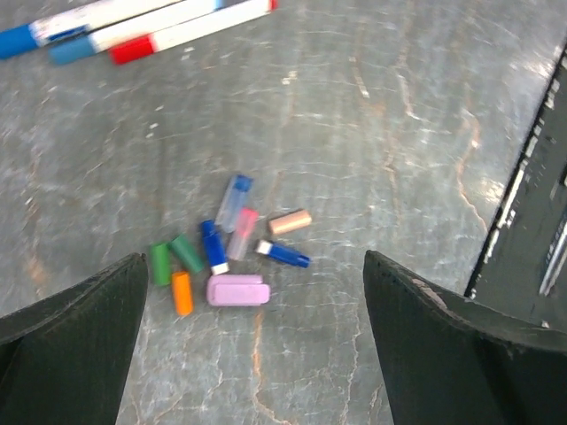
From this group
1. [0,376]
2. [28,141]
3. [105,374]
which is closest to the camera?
[0,376]

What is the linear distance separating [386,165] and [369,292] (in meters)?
0.192

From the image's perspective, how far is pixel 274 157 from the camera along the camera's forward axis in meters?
0.293

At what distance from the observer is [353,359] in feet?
1.061

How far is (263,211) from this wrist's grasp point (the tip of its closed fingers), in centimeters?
14.8

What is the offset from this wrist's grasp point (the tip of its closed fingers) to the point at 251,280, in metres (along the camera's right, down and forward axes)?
(-0.013, 0.031, 0.135)

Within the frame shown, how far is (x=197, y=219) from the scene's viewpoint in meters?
0.284

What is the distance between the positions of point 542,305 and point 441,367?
13.18 inches

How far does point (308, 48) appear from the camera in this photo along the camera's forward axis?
11.51 inches

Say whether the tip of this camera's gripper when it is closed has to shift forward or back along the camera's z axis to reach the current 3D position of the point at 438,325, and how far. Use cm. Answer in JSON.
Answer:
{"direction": "back", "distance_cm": 6.0}

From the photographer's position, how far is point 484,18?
323 millimetres

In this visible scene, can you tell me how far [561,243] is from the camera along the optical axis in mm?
355

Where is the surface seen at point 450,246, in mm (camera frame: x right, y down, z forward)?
(141, 29, 334)

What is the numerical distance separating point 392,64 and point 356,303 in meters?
0.194

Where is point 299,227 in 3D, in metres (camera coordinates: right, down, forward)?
(0.011, 0.012, 0.296)

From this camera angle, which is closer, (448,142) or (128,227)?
(128,227)

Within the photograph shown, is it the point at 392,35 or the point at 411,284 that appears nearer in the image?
the point at 411,284

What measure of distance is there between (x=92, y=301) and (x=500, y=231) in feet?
1.123

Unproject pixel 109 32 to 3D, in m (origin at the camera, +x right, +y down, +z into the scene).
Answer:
(-0.117, -0.121, 0.249)

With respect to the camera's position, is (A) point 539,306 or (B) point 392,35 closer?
(B) point 392,35

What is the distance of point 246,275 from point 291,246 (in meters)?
0.043

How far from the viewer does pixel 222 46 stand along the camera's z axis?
278 mm

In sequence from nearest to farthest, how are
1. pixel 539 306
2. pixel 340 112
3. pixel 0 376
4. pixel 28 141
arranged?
pixel 0 376 < pixel 28 141 < pixel 340 112 < pixel 539 306

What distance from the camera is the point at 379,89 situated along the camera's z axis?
1.009ft

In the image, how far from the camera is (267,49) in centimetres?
28.5

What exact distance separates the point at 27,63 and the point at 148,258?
0.158 meters

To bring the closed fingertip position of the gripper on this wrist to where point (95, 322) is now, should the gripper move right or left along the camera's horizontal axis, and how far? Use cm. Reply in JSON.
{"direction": "left", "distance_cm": 3.8}
